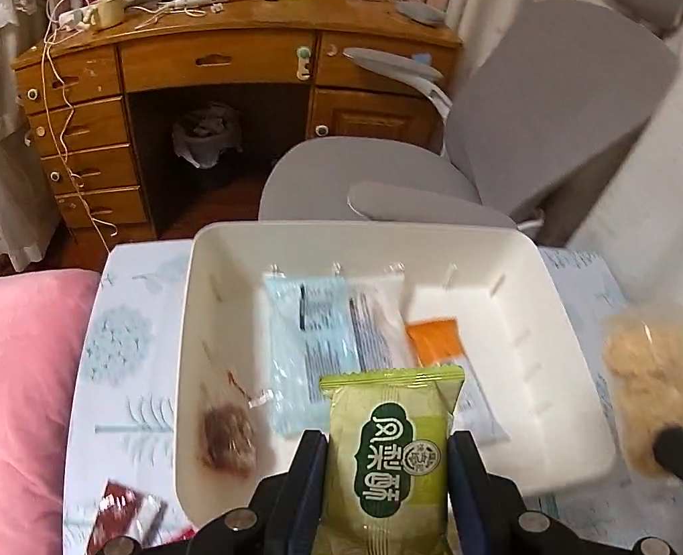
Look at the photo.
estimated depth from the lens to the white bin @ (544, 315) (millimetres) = 351
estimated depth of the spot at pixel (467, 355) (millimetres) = 383
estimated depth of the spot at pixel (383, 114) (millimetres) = 1040
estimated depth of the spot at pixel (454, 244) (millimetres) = 388
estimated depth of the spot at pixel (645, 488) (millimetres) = 305
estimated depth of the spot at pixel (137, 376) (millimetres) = 339
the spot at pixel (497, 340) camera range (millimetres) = 400
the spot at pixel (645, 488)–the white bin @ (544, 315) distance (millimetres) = 229
